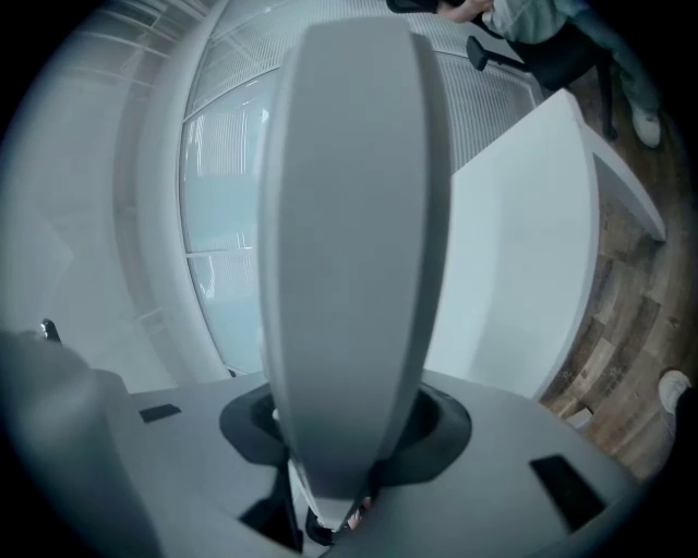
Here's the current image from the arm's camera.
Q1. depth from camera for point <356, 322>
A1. From where the picture was taken, point <356, 322> is about 4.3 centimeters away.

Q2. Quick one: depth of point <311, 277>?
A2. From the lens, point <311, 277> is about 4.0 centimeters away.

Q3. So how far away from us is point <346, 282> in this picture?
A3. The depth of point <346, 282> is 4.0 centimeters.

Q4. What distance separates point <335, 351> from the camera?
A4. From the lens, point <335, 351> is about 4.5 centimeters away.

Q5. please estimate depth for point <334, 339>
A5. The camera's distance to point <334, 339> comes out to 4.4 centimeters.

